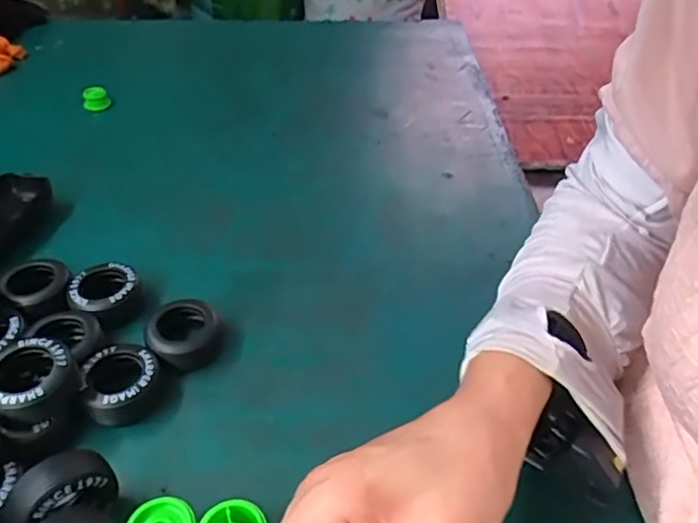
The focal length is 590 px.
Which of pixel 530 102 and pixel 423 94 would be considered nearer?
pixel 423 94

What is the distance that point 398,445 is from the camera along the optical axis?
0.763 ft

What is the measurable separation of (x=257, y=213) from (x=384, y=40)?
1.194ft

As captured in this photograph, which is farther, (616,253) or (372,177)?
(372,177)

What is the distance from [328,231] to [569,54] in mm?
1697

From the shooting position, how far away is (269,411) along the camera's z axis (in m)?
0.365

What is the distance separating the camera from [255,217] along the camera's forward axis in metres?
0.525

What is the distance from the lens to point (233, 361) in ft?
1.285

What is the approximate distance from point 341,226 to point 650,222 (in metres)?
0.248

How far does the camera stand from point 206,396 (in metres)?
0.373

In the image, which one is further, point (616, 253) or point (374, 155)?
point (374, 155)

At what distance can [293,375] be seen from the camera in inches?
15.22

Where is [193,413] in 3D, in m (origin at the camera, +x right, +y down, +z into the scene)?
(-0.096, 0.094, 0.363)

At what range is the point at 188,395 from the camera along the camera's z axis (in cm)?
37.4

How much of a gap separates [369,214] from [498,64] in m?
1.447

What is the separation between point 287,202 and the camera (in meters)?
0.531

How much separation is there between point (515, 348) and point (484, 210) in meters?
0.246

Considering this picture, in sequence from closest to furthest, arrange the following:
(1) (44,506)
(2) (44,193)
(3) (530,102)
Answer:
(1) (44,506)
(2) (44,193)
(3) (530,102)

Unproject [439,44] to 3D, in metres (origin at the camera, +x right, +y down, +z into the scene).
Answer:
(0.118, -0.283, 0.765)

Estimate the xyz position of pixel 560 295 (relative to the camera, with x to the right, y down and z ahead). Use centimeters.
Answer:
(11.6, 1.9, 32.2)

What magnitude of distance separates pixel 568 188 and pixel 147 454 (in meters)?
0.313

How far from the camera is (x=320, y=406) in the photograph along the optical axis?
0.371 m

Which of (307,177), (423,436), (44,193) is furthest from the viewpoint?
(307,177)
